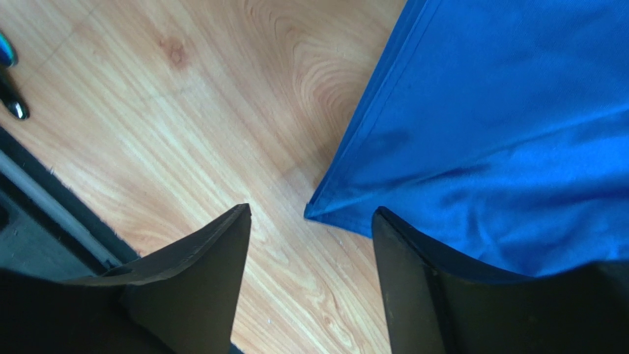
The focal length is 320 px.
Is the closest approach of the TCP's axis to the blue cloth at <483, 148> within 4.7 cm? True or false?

false

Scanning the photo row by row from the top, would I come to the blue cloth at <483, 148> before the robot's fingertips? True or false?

True.

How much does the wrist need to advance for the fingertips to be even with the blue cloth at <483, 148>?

Close to 3.0 cm.

